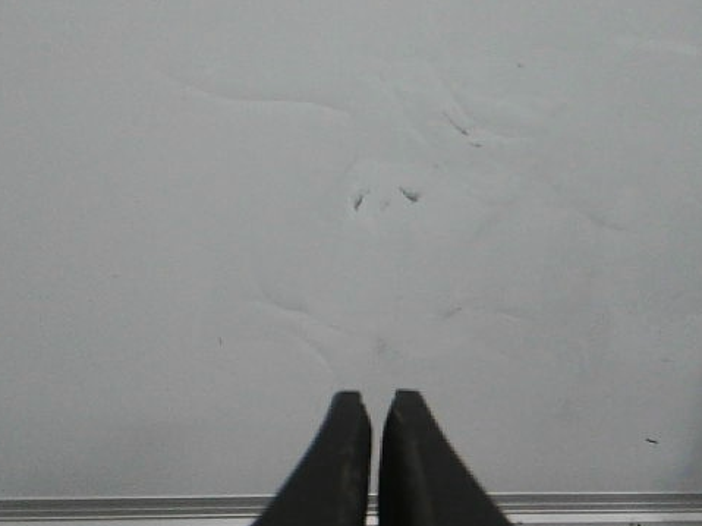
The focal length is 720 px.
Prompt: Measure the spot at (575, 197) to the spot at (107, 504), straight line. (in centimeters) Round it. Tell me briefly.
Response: approx 20 centimeters

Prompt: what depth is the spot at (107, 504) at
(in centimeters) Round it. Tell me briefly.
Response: It's 27 centimeters away.

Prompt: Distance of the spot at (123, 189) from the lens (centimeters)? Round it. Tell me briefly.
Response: Looks like 23 centimeters.

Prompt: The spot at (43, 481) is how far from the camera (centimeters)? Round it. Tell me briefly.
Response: 26 centimeters or so.

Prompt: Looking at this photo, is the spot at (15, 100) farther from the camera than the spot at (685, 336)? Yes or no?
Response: no

